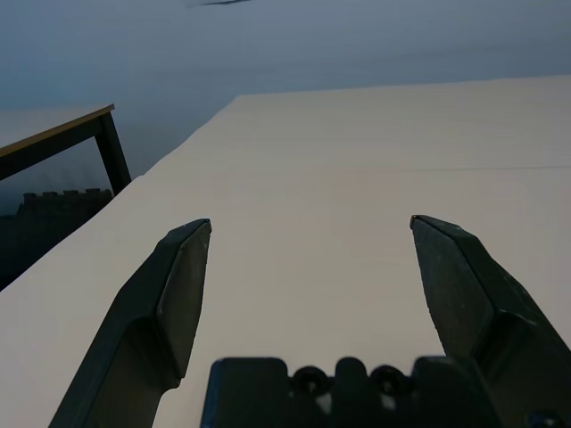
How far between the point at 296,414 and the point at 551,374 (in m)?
0.049

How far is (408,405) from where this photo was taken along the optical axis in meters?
0.056

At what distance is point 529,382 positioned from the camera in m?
0.071

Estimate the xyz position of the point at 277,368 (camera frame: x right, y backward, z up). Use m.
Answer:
(-0.002, -0.061, -0.027)

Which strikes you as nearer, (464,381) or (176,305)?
(464,381)

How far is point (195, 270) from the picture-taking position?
10.6 cm

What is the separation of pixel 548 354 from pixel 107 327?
8.7 cm

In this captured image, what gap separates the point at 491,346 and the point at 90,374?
8.3 cm

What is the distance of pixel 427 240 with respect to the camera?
0.360ft

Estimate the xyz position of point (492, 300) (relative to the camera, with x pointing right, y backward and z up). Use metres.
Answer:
(0.045, -0.077, -0.019)

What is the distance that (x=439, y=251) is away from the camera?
0.102m

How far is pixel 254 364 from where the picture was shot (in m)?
0.062

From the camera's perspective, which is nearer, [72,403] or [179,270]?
[72,403]

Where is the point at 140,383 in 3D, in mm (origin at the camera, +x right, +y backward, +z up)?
(-31, -75, -36)

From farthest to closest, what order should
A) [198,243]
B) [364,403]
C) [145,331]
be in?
[198,243] → [145,331] → [364,403]

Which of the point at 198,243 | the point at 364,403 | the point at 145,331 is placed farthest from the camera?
the point at 198,243

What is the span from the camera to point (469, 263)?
0.087 m

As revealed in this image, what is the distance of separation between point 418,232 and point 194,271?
72 mm

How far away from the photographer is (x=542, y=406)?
0.220ft

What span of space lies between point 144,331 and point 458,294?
7.7 centimetres

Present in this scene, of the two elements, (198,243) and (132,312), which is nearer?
(132,312)

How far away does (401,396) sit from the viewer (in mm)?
57
